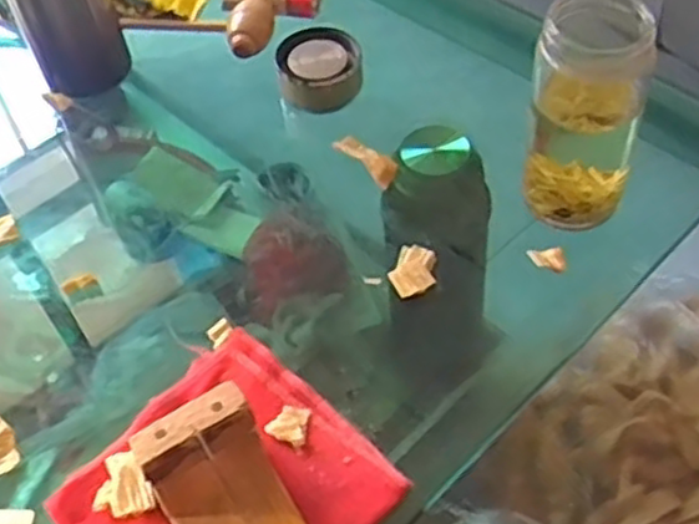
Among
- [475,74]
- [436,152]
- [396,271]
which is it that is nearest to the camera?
[396,271]

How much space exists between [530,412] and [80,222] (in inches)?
20.01

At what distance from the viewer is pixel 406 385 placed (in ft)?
2.849

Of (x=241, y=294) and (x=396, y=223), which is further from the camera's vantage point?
(x=241, y=294)

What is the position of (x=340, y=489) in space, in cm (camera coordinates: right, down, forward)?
(-0.5, 12.8, 48.7)

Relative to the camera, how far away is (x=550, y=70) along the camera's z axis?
1.647 feet

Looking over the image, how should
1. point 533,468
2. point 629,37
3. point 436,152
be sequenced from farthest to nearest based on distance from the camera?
point 533,468 → point 436,152 → point 629,37

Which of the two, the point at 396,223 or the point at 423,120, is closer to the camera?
the point at 396,223

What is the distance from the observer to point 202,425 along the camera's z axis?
43.4cm

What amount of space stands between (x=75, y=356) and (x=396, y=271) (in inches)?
17.37

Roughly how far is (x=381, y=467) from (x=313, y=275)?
38.2cm

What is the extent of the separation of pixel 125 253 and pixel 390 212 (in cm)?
33.8

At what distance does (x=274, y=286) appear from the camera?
0.867 m

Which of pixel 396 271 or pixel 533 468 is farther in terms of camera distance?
pixel 533 468

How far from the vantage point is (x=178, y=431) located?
432 mm

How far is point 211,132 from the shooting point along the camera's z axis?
119.4 cm

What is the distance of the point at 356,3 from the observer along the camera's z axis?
1.155 meters

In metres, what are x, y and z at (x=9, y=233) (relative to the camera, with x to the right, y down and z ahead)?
(-0.241, -0.020, 0.622)

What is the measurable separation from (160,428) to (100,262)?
51.3cm

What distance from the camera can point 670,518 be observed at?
2.715 feet

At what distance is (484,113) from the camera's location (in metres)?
1.177

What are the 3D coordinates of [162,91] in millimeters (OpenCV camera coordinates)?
(-252, -231, 1177)

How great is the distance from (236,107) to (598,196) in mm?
674
